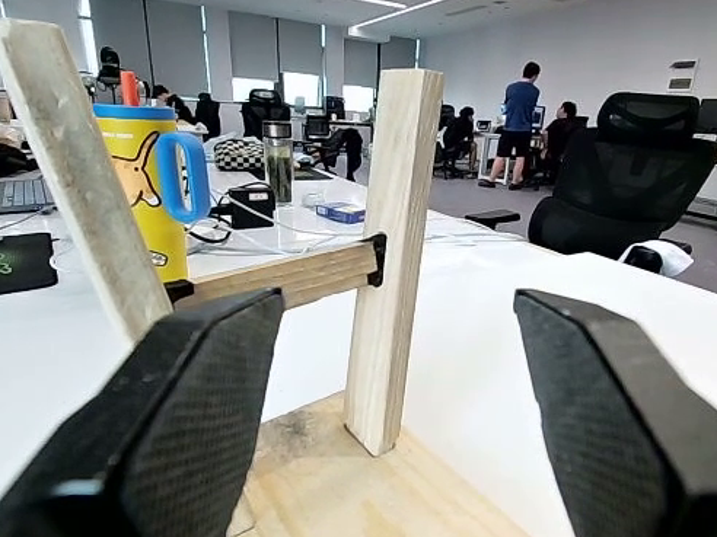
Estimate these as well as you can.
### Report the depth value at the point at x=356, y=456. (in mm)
Approximately 255mm.

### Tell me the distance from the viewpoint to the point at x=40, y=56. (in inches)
Looks like 5.8in.

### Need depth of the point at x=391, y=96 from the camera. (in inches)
Estimated at 9.6in.

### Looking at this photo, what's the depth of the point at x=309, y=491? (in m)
Estimated at 0.233m.

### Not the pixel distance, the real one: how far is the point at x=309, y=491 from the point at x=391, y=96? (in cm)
Straight line: 21.6cm.

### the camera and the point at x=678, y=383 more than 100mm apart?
no

